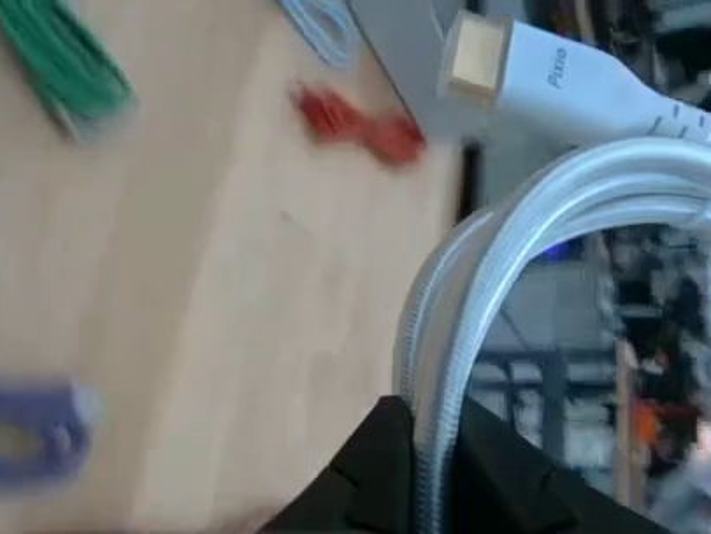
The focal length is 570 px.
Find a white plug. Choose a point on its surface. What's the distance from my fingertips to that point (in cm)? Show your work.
Where the fingertips would meet: pixel (419, 415), depth ≈ 10.9 cm
White plug: pixel (525, 72), depth ≈ 10.8 cm
Ahead = object depth − fingertip depth = 10.8 − 10.9 = -0.1 cm
Right of the fingertips ≈ 2.0 cm
Down from the fingertips ≈ -6.5 cm
Total distance = √(ahead² + right² + down²) = √((-0.1)² + 2.0² + (-6.5)²) = 6.8 cm
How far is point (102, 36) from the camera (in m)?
0.221
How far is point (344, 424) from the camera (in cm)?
38.2
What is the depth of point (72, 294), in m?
0.209
